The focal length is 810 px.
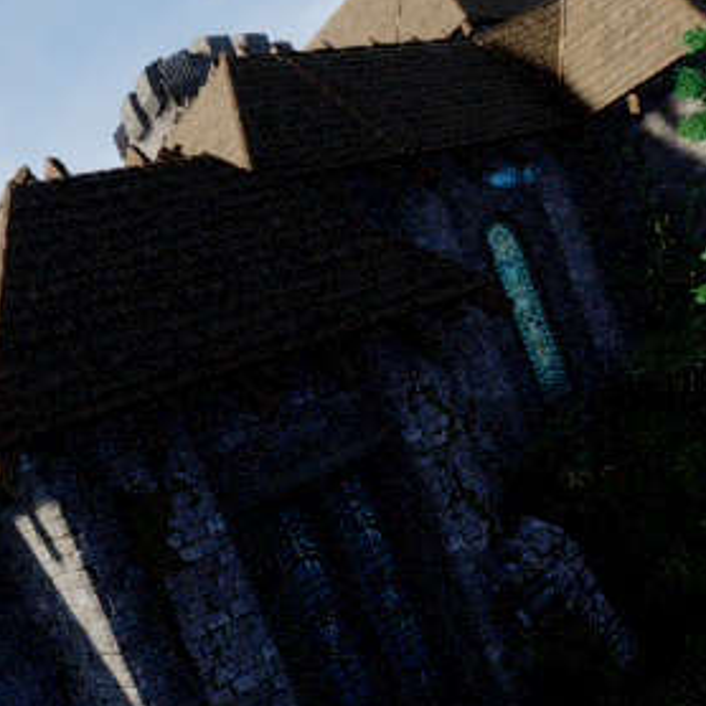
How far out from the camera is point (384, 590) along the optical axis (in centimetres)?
980

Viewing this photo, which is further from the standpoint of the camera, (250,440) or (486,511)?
(486,511)

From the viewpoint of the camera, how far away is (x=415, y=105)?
57.4 feet

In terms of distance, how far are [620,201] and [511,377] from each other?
17.6 feet

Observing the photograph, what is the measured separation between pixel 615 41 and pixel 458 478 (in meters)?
12.3

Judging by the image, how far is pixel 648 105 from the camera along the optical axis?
18.6 meters

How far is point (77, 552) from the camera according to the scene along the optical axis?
302 inches

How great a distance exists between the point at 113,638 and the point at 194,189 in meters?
6.15

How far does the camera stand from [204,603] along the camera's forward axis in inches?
316

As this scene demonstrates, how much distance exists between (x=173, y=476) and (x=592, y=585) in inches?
240

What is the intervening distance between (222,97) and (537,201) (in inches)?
271

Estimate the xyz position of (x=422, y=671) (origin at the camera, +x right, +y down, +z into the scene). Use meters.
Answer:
(0.89, 4.01, 9.77)

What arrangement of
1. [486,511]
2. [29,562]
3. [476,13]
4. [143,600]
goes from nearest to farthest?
1. [143,600]
2. [29,562]
3. [486,511]
4. [476,13]

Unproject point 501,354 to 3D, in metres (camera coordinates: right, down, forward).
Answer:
(2.86, 0.14, 16.59)

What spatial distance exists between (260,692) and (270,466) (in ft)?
8.38

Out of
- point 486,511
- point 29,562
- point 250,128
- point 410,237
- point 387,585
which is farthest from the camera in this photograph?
point 410,237

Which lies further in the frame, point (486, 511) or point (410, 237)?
point (410, 237)

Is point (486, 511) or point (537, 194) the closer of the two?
point (486, 511)

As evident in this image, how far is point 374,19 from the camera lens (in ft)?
110

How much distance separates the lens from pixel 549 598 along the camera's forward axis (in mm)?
10519

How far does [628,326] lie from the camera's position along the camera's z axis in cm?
1926

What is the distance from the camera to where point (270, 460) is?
30.4ft

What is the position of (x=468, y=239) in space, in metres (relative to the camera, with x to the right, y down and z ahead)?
(2.19, -2.06, 16.94)
